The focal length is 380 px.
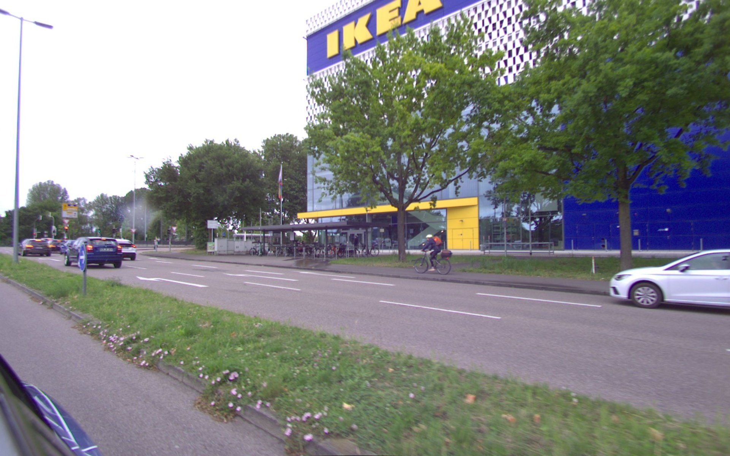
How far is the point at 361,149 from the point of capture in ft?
62.2

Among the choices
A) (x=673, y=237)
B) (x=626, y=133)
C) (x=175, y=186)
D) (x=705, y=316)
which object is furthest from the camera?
(x=175, y=186)

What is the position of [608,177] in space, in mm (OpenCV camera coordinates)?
(9963, -1926, 15152)

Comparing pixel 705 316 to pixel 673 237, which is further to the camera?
pixel 673 237

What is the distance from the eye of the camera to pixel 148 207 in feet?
124

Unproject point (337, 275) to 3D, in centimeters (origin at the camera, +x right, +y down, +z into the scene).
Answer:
(-105, 232, 1856)

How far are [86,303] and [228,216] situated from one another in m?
29.9

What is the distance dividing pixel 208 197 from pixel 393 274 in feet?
82.2

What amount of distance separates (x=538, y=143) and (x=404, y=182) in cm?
872

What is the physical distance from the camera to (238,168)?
3653 centimetres

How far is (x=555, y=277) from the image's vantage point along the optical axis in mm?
15792

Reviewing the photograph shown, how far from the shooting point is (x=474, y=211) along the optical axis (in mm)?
37244

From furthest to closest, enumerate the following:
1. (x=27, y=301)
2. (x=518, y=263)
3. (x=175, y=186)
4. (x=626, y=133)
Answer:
(x=175, y=186), (x=518, y=263), (x=626, y=133), (x=27, y=301)

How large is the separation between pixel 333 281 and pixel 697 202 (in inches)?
1088

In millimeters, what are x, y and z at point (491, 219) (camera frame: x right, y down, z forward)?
(12584, -638, 36023)

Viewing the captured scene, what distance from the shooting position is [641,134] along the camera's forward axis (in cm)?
1386

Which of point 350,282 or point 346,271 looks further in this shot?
point 346,271

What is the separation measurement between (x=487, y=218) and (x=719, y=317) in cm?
2930

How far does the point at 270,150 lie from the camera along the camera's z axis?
6666 cm

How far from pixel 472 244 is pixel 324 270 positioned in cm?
2090

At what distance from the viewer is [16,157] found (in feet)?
61.7

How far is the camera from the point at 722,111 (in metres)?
12.4

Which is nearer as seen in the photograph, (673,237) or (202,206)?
(673,237)
